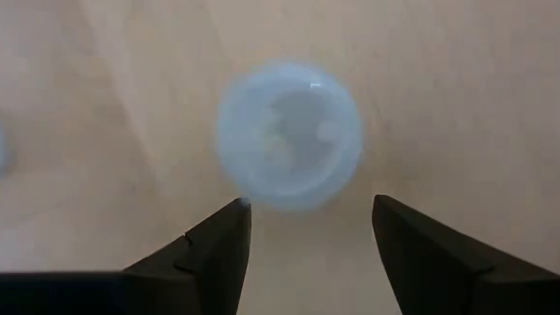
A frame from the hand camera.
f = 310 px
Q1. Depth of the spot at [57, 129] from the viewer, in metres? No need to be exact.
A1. 0.14

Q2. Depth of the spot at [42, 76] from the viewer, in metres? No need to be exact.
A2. 0.14

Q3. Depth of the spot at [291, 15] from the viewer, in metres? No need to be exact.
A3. 0.12

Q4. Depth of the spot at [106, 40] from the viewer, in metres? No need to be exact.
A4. 0.13

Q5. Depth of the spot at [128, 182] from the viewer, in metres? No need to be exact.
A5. 0.14

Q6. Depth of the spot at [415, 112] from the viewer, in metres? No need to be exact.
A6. 0.12

